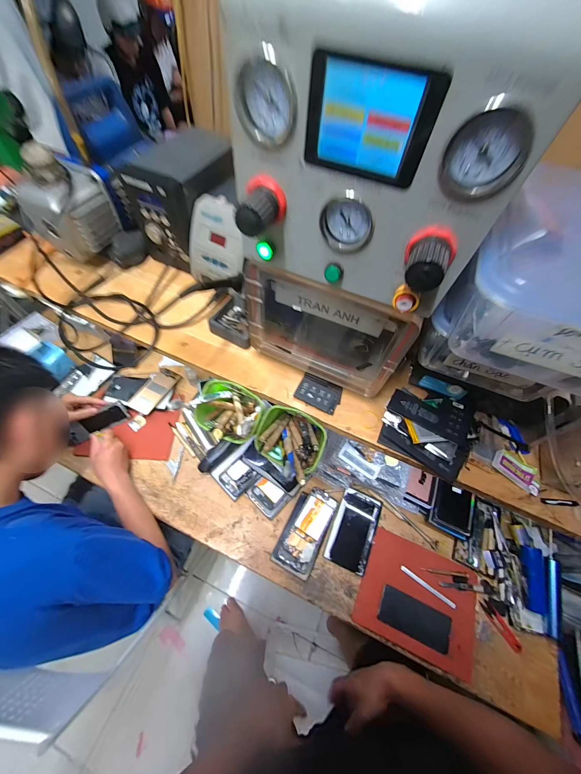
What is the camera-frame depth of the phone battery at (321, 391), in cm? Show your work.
Edge pixels: (299, 383), (340, 403)
Real size across the view: about 7.1 cm
Size in the image = sqrt((340 - 299)^2 + (403 - 383)^2) = 46 px
Focal length: about 270 px
Depth = focal length * real size / size in the image = 270 * 7.1 / 46 = 41.7 cm
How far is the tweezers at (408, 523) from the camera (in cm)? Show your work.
Edge pixels: (380, 497), (436, 548)
Real size across the view: about 19.8 cm
Size in the image = sqrt((436 - 380)^2 + (548 - 497)^2) = 76 px
Depth = focal length * real size / size in the image = 270 * 19.8 / 76 = 70.3 cm
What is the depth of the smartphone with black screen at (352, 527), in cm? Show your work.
Edge pixels: (365, 494), (342, 568)
Real size across the view: about 19.3 cm
Size in the image = sqrt((365 - 342)^2 + (568 - 494)^2) = 77 px
Depth = focal length * real size / size in the image = 270 * 19.3 / 77 = 67.7 cm
